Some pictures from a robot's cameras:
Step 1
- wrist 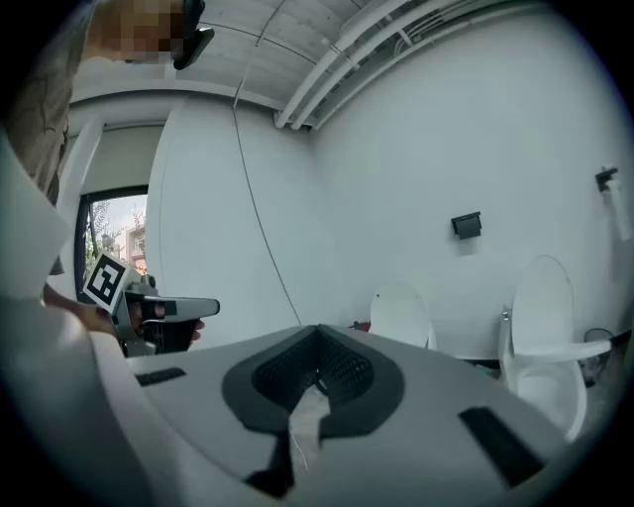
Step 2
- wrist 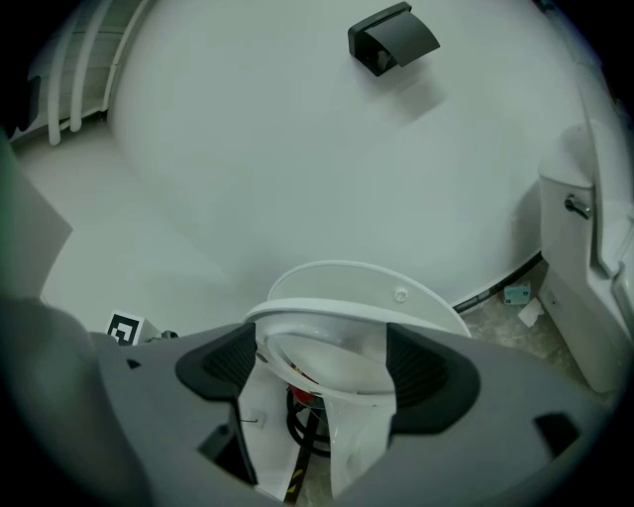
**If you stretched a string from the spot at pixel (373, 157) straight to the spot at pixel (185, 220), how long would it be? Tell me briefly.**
Close to 874 millimeters.

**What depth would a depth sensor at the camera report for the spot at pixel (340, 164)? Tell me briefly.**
Roughly 367 millimeters from the viewpoint.

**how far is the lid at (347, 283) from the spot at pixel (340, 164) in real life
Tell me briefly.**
Close to 335 millimeters.

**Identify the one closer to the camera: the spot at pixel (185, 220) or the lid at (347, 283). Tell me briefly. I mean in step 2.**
It's the lid at (347, 283).

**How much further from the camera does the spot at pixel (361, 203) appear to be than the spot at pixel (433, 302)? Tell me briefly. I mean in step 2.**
That's about 278 millimeters.

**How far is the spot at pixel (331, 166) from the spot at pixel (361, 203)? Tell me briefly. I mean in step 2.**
134 millimeters

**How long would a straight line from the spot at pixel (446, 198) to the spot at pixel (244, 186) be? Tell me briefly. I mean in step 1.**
Roughly 1436 millimeters in a straight line.

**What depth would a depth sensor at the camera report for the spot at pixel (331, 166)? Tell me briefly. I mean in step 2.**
Estimated at 375 millimeters.

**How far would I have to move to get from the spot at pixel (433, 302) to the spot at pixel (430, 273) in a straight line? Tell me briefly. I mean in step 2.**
Roughly 461 millimeters.

